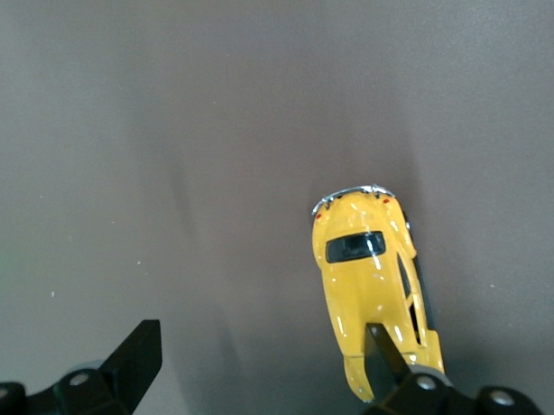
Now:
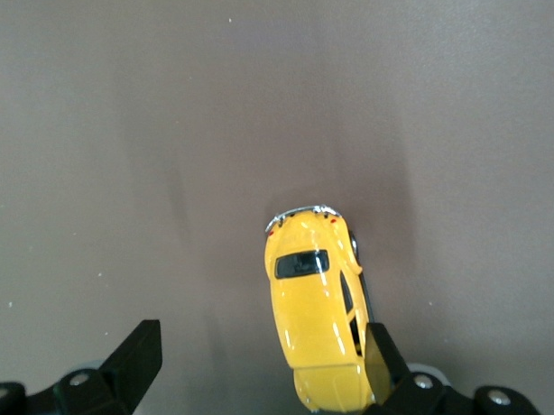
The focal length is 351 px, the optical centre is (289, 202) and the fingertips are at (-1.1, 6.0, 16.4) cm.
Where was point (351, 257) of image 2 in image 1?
[407, 239]
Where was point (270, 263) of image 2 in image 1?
[319, 248]
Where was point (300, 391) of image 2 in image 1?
[352, 381]
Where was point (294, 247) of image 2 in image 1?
[345, 230]
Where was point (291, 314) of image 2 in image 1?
[343, 300]
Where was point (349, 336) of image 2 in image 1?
[409, 323]
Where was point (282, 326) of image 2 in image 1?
[335, 312]
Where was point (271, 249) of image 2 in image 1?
[319, 232]
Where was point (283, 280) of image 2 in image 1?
[334, 264]
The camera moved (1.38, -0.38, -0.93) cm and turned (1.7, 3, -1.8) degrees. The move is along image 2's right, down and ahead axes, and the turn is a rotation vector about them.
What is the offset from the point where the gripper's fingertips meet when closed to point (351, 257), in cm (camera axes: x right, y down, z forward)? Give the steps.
In image 1: (407, 239)
Lens distortion: small
Without the rotation = (407, 239) rotated by (-1.7, -3, 1.8) degrees = (386, 252)
Disparity in x = 386 - 351 = 35 px
Pixels from centre = 386 - 289 = 97 px
Depth = (focal length * move right - pixels from centre * move ahead) / disparity = (351 * 1.38 - 97 * (-0.93)) / 35 = (484.38 - (-90.21)) / 35 = 574.59 / 35 = 16.4 cm
Right of the camera = (x - centre x) * depth / focal length = (351 - 289) * 16.4 / 351 = 2.9 cm
Down from the camera = (y - centre y) * depth / focal length = (257 - 202) * 16.4 / 351 = 2.6 cm
Offset = (right, down, depth) - fingertips = (2.9, 2.6, 16.4) - (-1.1, 6.0, 16.4) = (4.0, -3.4, 0.0) cm
Would the fingertips close on that exact spot? no
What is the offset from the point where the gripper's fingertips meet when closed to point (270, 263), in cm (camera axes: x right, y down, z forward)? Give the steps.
In image 1: (319, 248)
Lens distortion: small
Without the rotation = (319, 248) rotated by (-1.7, -3, 1.8) degrees = (299, 259)
Disparity in x = 299 - 270 = 29 px
Pixels from centre = 299 - 289 = 10 px
Depth = (focal length * move right - pixels from centre * move ahead) / disparity = (351 * 1.38 - 10 * (-0.93)) / 29 = (484.38 - (-9.3)) / 29 = 493.68 / 29 = 17.0 cm
Right of the camera = (x - centre x) * depth / focal length = (270 - 289) * 17.0 / 351 = -0.9 cm
Down from the camera = (y - centre y) * depth / focal length = (263 - 202) * 17.0 / 351 = 3.0 cm
Offset = (right, down, depth) - fingertips = (-0.9, 3.0, 17.0) - (-1.1, 6.0, 16.4) = (0.2, -3.0, 0.6) cm
Would the fingertips close on that exact spot? no
